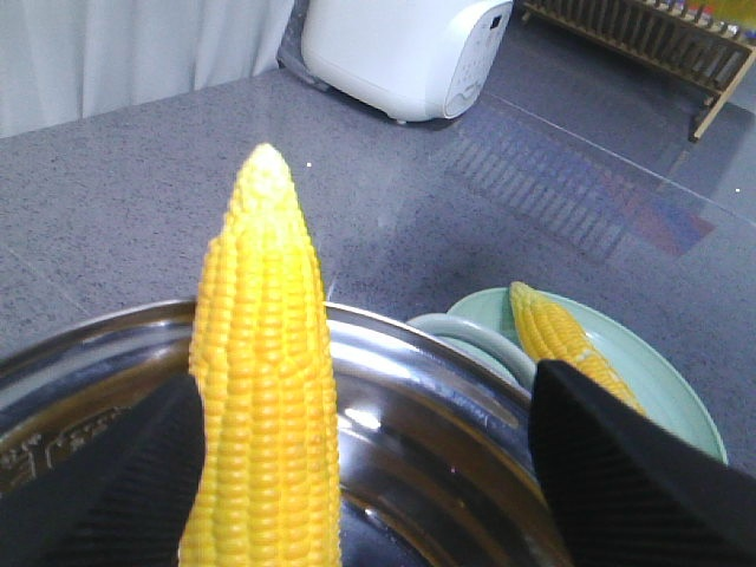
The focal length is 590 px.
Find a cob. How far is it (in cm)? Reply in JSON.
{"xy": [266, 389], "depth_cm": 15.6}
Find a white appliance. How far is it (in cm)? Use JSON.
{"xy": [403, 53], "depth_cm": 63.3}
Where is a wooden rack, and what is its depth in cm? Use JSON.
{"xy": [662, 40], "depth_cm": 109.7}
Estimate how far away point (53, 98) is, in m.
0.51
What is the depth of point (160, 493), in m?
0.10
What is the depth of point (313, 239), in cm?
48.3
